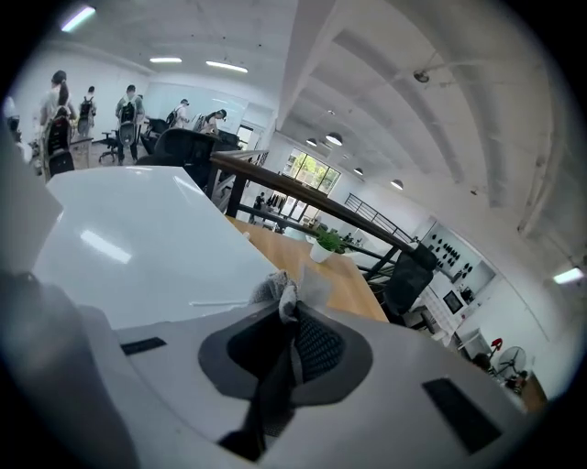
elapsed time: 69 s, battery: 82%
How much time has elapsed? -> 69 s
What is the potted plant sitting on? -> The potted plant is on a wooden tabletop.
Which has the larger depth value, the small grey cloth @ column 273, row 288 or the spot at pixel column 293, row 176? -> the spot at pixel column 293, row 176
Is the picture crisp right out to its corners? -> No, the corners are dark and blurred.
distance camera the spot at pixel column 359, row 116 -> 3.50 metres
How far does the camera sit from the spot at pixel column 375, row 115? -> 3.07 metres
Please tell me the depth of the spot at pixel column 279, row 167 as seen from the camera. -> 6.55 metres
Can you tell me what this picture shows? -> A fisheye view from a gripper shows a bright, open workspace with a white table, a railing, office chairs and several people in the background.
